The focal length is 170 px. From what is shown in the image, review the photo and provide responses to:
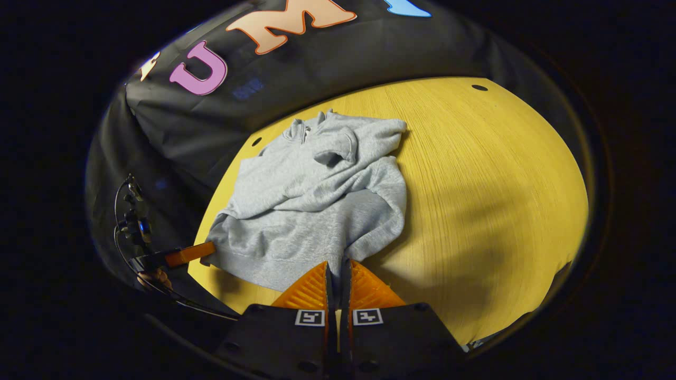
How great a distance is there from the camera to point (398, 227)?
180 millimetres

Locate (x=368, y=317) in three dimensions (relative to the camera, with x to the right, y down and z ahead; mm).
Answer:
(14, 67, 60)

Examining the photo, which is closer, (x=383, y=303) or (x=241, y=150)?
(x=383, y=303)

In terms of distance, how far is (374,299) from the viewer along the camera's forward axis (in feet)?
0.268

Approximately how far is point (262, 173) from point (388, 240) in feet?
1.027

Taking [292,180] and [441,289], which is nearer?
[441,289]

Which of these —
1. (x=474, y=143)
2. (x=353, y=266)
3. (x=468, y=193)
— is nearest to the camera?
(x=353, y=266)

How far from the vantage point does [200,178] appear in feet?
2.533

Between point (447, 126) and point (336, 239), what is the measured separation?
0.314 metres

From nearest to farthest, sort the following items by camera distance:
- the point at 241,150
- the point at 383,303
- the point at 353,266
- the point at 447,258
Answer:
1. the point at 383,303
2. the point at 353,266
3. the point at 447,258
4. the point at 241,150

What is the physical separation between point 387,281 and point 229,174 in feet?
2.100

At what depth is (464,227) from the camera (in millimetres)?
165

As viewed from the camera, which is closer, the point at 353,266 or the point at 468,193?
the point at 353,266

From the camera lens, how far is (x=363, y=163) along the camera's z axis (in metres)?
0.241

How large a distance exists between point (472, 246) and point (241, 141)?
2.971 feet

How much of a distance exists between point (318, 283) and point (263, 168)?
1.107ft

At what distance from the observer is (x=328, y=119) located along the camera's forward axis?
38.7 centimetres

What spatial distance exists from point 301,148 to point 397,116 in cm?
23.8

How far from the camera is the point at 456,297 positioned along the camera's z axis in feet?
0.397

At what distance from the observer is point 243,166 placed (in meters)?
0.430

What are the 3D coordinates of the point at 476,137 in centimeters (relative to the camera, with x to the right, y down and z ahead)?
(25.3, -11.9, 21.8)

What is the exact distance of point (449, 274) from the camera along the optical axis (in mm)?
143

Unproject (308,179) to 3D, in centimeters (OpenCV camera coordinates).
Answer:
(-5.2, -2.8, 28.2)
